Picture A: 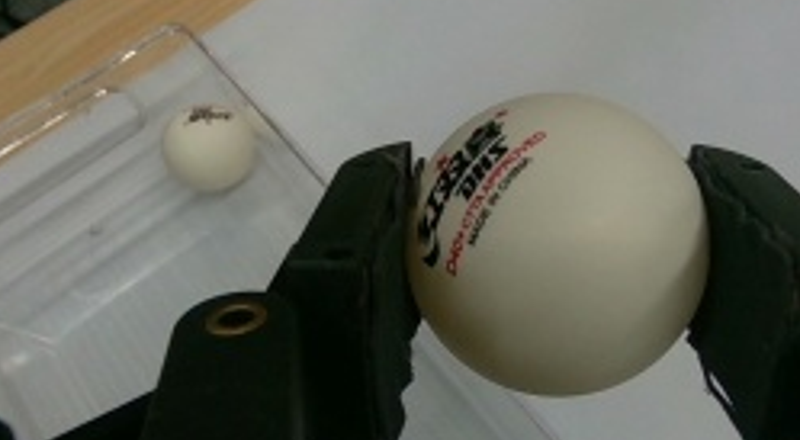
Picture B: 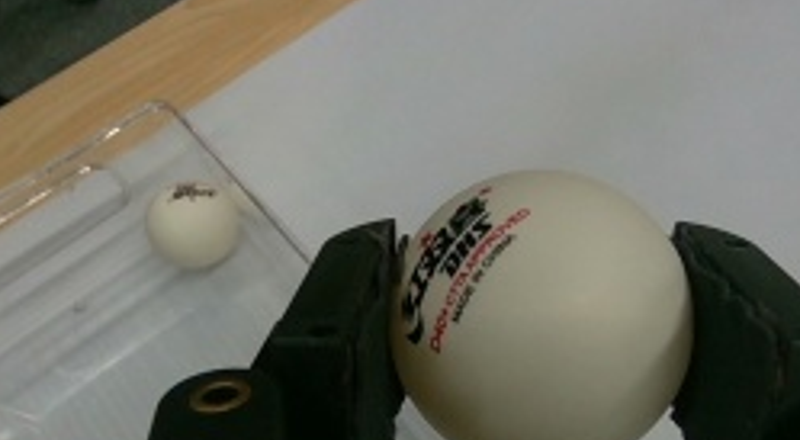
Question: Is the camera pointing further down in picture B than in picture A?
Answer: no

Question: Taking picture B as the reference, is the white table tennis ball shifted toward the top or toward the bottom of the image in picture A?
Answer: toward the top

